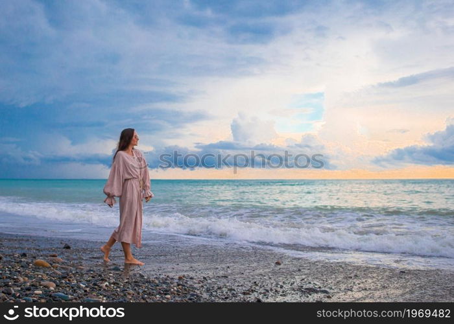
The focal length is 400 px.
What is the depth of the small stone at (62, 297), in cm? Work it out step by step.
Opposite edges: (52, 293), (72, 299)
Actual size ≈ 22.1 cm
Size in the image = √((72 − 52)² + (299 − 293)²) = 21 px
Distance = focal length × actual size ÷ size in the image = 400 × 22.1 ÷ 21 = 421.0 cm
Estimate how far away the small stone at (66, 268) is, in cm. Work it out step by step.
Opposite edges: (58, 266), (72, 268)
Actual size ≈ 21.9 cm
Size in the image = √((72 − 58)² + (268 − 266)²) = 14 px
Distance = focal length × actual size ÷ size in the image = 400 × 21.9 ÷ 14 = 625.7 cm
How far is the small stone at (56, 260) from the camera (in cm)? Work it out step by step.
Opposite edges: (50, 259), (63, 260)
Actual size ≈ 22.3 cm
Size in the image = √((63 − 50)² + (260 − 259)²) = 13 px
Distance = focal length × actual size ÷ size in the image = 400 × 22.3 ÷ 13 = 686.2 cm
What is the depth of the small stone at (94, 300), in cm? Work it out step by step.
Opposite edges: (84, 300), (102, 300)
Actual size ≈ 18.8 cm
Size in the image = 102 − 84 = 18 px
Distance = focal length × actual size ÷ size in the image = 400 × 18.8 ÷ 18 = 417.8 cm
